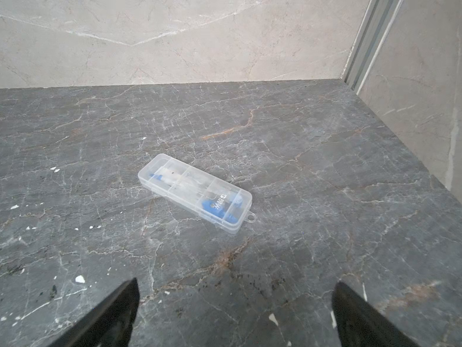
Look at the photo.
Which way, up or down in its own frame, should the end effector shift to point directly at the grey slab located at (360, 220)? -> down
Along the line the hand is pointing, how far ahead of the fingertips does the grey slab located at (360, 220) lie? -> approximately 10.3 centimeters
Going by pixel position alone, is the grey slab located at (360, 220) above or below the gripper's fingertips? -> above
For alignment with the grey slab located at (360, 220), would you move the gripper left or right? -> right
